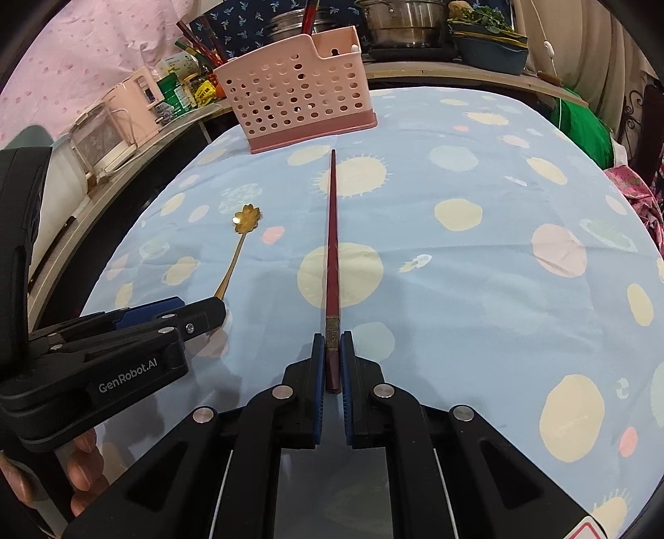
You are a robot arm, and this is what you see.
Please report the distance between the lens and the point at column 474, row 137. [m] 0.223 metres
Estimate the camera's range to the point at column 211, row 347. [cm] 14.6 centimetres
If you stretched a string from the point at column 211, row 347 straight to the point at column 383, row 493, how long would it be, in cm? 12.8 centimetres
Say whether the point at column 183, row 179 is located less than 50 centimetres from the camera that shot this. yep
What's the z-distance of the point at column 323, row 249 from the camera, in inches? 6.8 inches
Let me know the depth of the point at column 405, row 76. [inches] 17.2 inches
